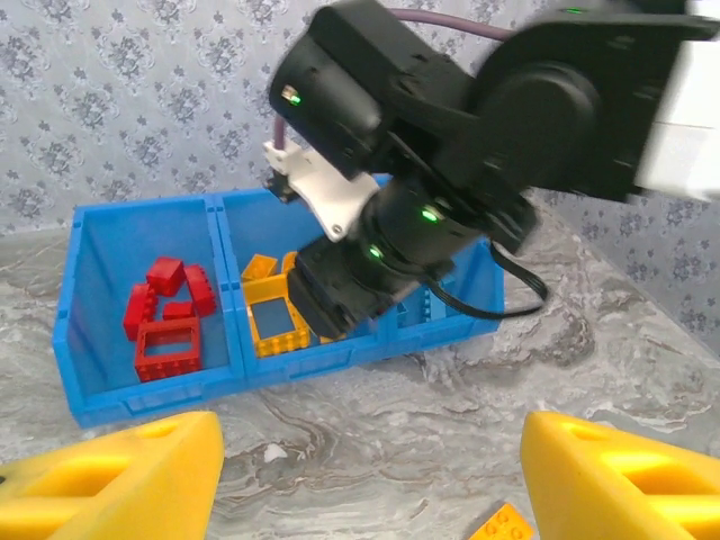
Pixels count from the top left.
Looking at the gripper camera image, is the small red studded plastic brick at pixel (165, 276) narrower than 30 millimetres? Answer: No.
Tell me the move, in the camera's own directions (left/right, up/down, forward/back), that brings the small red studded plastic brick at pixel (165, 276) to where the red lego at pixel (143, 298) is. No need to be exact. Answer: Left 16 millimetres / down 26 millimetres / back 24 millimetres.
